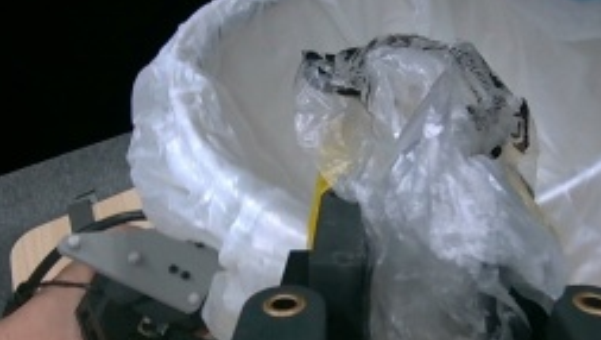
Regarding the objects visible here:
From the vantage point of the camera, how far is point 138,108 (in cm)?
23.7

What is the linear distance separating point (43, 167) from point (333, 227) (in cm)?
157.7

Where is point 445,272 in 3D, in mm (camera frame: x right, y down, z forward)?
(23, 16, 80)

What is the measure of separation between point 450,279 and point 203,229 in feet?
0.363

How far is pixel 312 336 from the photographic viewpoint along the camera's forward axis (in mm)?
66

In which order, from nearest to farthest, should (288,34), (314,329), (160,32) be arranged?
1. (314,329)
2. (288,34)
3. (160,32)

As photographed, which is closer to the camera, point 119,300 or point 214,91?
point 214,91

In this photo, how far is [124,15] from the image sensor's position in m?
1.000

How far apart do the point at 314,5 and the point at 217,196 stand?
0.148m

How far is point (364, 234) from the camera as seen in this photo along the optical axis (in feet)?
0.276

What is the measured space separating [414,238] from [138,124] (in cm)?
17.3

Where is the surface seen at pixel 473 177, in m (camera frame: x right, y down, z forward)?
(0.029, 0.001, 0.084)

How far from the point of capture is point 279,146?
0.303 metres

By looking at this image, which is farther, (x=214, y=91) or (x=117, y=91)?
(x=117, y=91)

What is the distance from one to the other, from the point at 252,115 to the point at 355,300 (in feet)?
0.722

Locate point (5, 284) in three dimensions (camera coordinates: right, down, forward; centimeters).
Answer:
(-66.7, 26.2, 125.4)

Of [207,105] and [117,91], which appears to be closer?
[207,105]

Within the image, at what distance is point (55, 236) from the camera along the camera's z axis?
1.623 feet

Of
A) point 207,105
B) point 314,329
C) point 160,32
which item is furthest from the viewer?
point 160,32

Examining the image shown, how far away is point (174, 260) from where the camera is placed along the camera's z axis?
267mm

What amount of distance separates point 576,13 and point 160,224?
0.203 metres

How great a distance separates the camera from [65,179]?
145.7 cm

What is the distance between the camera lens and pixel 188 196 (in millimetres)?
180
